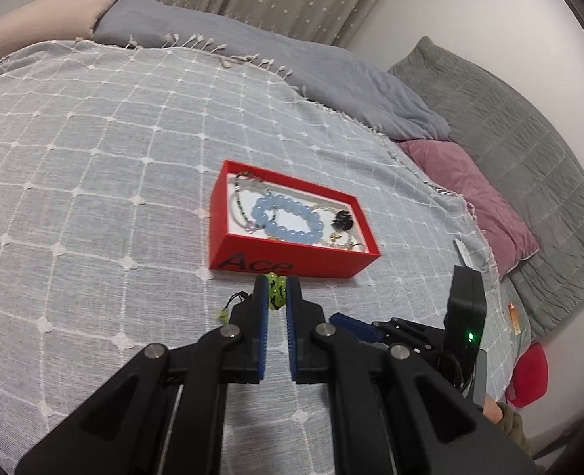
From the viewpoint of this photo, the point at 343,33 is 1.683 metres away.
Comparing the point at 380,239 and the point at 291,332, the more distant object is the point at 380,239.
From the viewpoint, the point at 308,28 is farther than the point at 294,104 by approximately 1.046 metres.
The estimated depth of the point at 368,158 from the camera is 0.577 metres.
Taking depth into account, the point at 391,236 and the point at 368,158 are 0.255 metres apart.
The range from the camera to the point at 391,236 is 0.416 metres.
